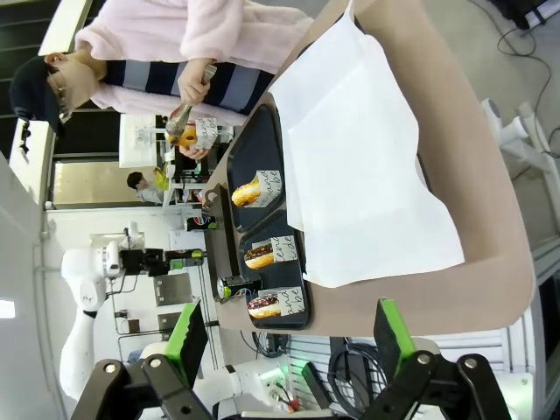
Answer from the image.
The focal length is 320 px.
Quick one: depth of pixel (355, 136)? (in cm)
43.9 cm

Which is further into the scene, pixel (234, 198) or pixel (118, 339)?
Pixel (118, 339)

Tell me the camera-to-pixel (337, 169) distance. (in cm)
47.6 cm

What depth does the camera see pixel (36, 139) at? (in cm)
286.5 cm

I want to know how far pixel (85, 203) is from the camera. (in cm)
338.9 cm

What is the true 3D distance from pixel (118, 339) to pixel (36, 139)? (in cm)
246.4 cm

